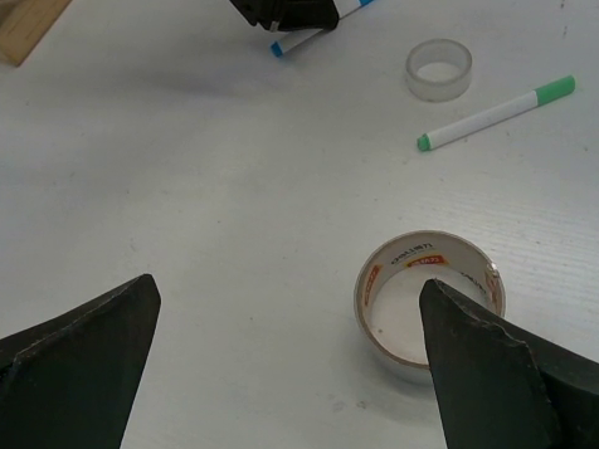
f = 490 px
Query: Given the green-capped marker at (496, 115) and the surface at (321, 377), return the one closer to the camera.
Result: surface at (321, 377)
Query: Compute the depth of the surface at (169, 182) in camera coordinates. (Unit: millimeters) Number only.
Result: 421
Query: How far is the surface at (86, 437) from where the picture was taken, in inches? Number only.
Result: 4.0
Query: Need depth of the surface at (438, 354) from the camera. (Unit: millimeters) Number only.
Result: 131
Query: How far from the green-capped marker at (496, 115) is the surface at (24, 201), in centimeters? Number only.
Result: 41.4
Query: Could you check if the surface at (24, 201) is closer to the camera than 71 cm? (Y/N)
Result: Y
